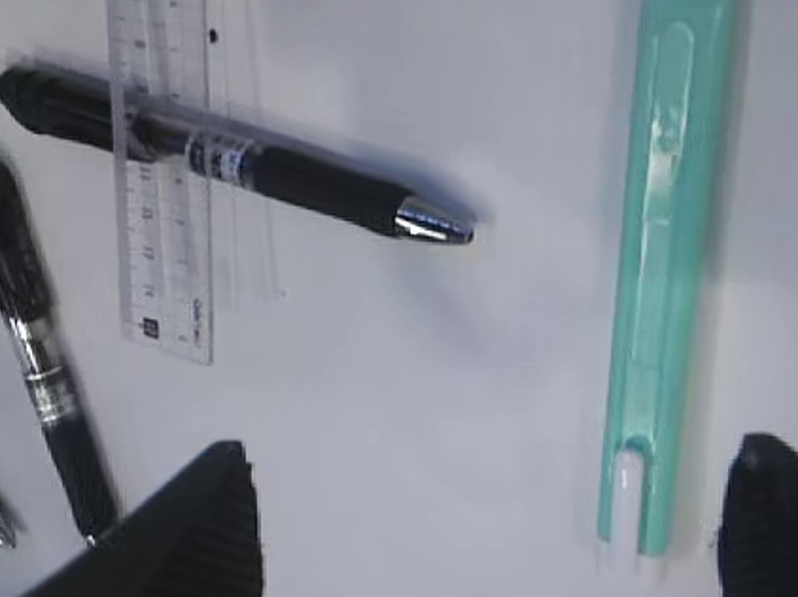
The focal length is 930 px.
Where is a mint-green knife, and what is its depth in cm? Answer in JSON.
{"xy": [670, 242], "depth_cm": 17.3}
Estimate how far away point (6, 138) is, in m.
0.270
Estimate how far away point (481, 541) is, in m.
0.237
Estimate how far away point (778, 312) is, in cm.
17.7
